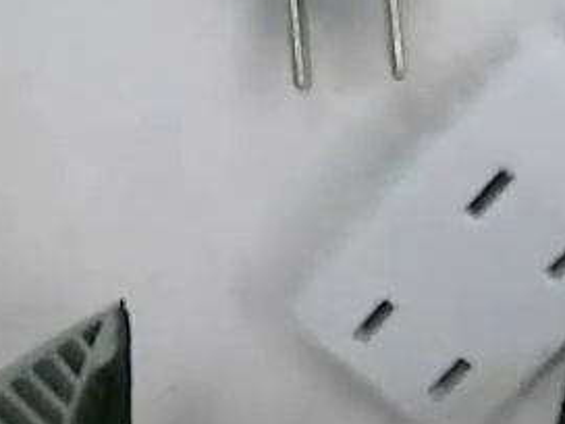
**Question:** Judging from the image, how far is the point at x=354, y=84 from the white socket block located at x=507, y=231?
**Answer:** Estimated: 2.7 centimeters.

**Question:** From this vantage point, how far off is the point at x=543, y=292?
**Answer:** About 12.6 centimeters from the camera.

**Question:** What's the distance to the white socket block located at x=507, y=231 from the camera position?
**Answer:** I'd say 12.3 centimeters.

